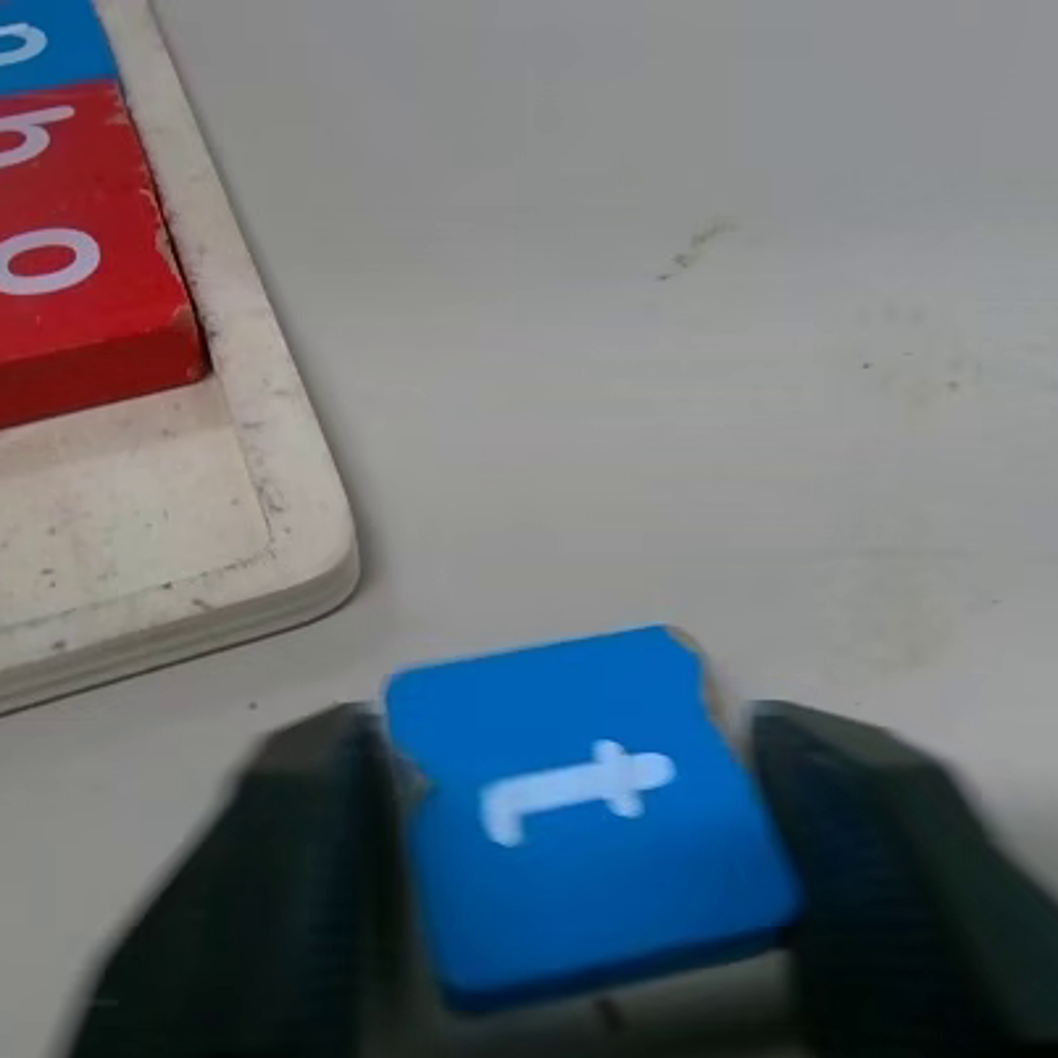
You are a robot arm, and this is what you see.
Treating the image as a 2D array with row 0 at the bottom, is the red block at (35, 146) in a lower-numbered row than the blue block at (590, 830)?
No.
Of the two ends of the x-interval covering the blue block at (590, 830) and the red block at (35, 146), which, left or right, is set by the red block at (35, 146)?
Left.
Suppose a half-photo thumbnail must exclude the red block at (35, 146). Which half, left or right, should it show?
Right.
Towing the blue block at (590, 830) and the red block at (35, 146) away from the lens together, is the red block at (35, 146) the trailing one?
No.
